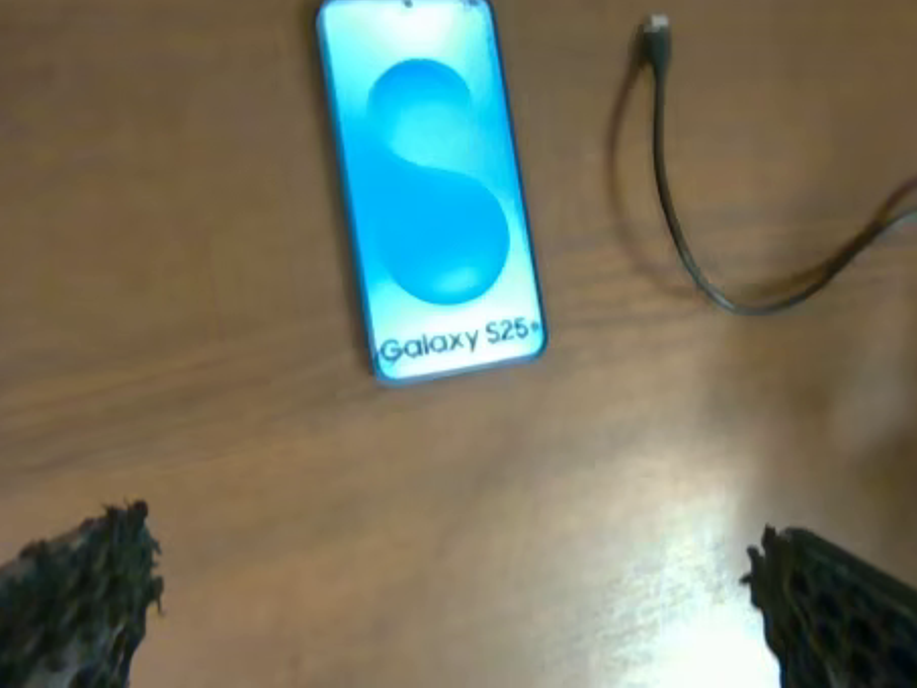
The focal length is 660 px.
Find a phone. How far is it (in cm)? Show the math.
Pixel: (409, 43)
Edges: (344, 193), (516, 164)
Size in pixels = sqrt((516 - 344)**2 + (193 - 164)**2) = 174 px
Physical size ~ 7.4 cm
Distance from the camera = focal length * physical size / size in pixels = 660 * 7.4 / 174 = 28.1 cm
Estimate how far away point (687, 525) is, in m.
0.304
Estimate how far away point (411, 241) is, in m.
0.263
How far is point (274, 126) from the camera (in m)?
0.258
